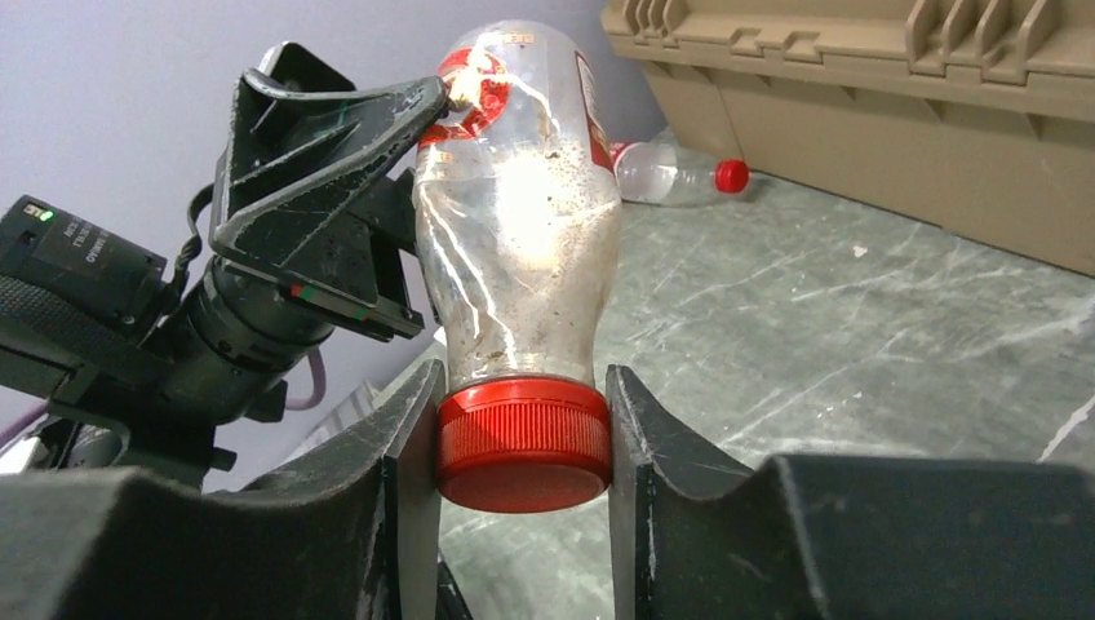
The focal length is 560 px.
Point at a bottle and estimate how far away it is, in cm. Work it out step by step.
Pixel: (518, 212)
Edge pixels: (426, 275), (617, 258)
Size in pixels = sqrt((617 - 426)^2 + (275 - 258)^2) = 192 px
Real size ≈ 4.9 cm
Depth = focal length * real size / size in pixels = 560 * 4.9 / 192 = 14.3 cm
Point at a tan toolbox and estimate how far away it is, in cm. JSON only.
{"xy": [910, 103], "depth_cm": 35.9}
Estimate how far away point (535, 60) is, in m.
0.17
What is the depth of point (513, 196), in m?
0.14
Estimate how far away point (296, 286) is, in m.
0.19
